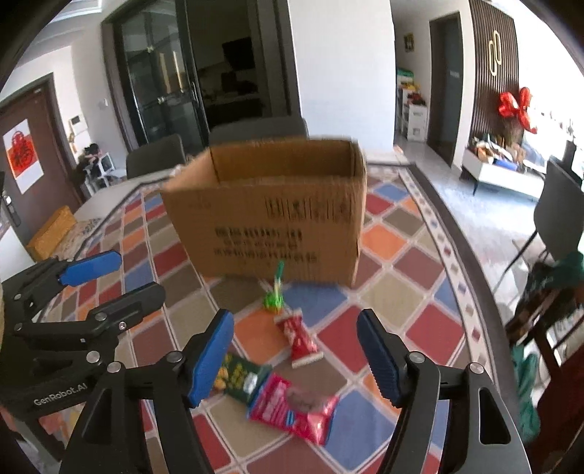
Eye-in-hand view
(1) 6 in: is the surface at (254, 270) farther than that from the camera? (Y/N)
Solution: Y
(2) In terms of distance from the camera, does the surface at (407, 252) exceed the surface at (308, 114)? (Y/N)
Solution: N
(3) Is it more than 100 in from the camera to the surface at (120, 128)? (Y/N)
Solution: N
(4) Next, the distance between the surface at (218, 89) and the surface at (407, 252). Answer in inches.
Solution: roughly 149.7 in
